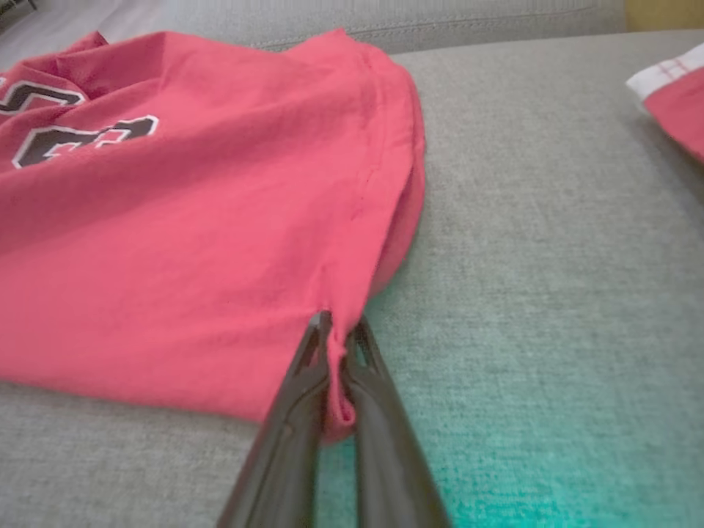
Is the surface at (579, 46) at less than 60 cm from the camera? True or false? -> True.
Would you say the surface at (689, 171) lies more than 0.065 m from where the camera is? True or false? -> True.
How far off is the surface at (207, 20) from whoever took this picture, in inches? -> 15.7 in.
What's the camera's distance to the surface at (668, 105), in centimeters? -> 13.5 cm.
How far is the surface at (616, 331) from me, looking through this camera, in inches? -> 3.9 in.
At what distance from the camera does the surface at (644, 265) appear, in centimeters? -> 11.1 cm.
